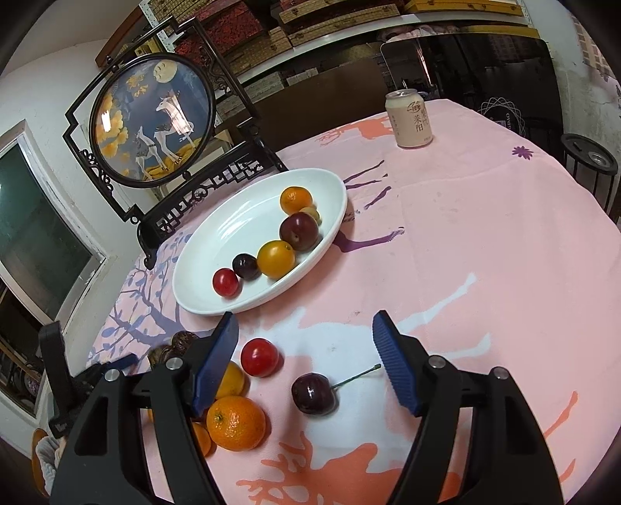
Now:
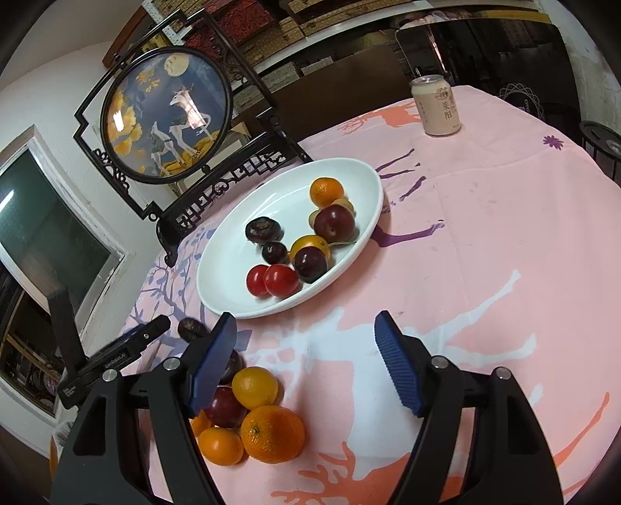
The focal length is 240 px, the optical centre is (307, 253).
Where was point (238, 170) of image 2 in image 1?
[217, 177]
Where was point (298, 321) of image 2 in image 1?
[263, 319]
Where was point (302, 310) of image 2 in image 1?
[267, 309]
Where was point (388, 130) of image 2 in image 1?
[362, 142]
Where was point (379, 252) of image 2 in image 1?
[341, 257]
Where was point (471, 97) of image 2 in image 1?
[448, 110]
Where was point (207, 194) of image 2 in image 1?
[186, 200]
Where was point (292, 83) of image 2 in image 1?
[276, 93]
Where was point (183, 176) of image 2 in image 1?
[165, 181]
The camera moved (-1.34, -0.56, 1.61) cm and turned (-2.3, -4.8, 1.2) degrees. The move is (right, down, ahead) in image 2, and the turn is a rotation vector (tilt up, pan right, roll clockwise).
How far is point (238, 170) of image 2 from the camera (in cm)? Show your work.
Match in image 1: (217, 177)
Lens distortion: too large to triangulate
Depth by eye ~ 48.1 cm
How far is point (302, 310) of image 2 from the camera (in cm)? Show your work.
Match in image 1: (267, 309)
Lens distortion: small
Corrected for the turn = (267, 309) rotated by (2.3, 4.8, -1.2) degrees = (289, 299)
Parallax in x = 289 - 302 = -13 px
Pixels from centre = 289 - 307 = -18 px
Depth = (focal length * move right - pixels from centre * move ahead) / parallax = (240 * (-1.34) - (-18) * 1.61) / (-13) = (-321.6 - (-28.98)) / (-13) = -292.62 / (-13) = 22.5 cm
